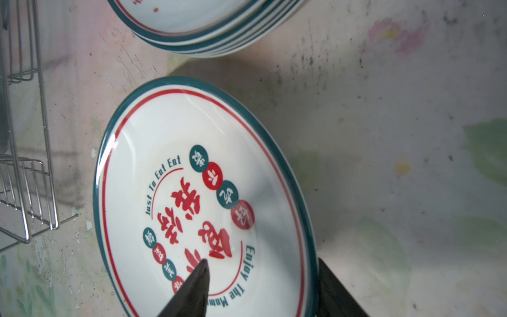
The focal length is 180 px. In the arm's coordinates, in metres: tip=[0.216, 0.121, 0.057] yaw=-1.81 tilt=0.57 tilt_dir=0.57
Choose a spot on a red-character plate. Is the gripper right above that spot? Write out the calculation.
Red-character plate: pixel (178, 153)
Spot straight below the gripper: (270, 247)
Offset right in the picture ≈ -0.078 m
Offset up in the picture ≈ 0.056 m
Picture right, in the arm's axes = (cos(yaw), sin(yaw)) = (cos(-1.81), sin(-1.81)) = (-0.237, -0.972)
Picture up, in the arm's axes = (-sin(yaw), cos(yaw)) = (0.972, -0.237)
Move = offset right × picture right + offset up × picture up = -0.078 × (-0.237, -0.972) + 0.056 × (0.972, -0.237) = (0.073, 0.063) m
New position = tip + move = (0.216, 0.121) + (0.073, 0.063) = (0.289, 0.184) m
Length of the move = √(0.073² + 0.063²) = 0.096 m
Lined up (within 0.02 m)? 0.096 ≥ 0.02, so no
